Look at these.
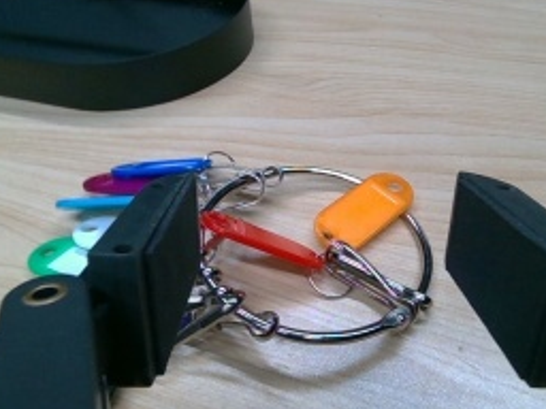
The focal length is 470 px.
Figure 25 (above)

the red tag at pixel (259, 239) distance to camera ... 6.3 inches
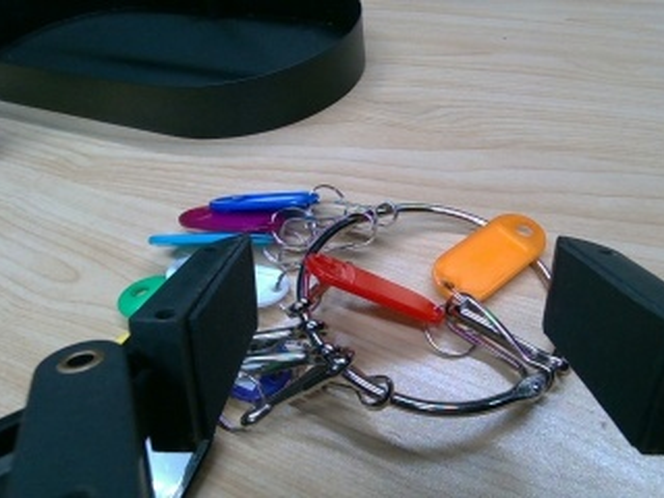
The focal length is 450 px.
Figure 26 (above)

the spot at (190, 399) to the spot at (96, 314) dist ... 4.7 inches
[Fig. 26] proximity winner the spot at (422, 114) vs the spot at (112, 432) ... the spot at (112, 432)
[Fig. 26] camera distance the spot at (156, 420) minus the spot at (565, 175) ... -4.6 inches
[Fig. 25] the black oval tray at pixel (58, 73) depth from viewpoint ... 9.8 inches
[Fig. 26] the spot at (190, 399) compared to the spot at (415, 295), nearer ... the spot at (190, 399)
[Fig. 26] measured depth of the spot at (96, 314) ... 6.7 inches
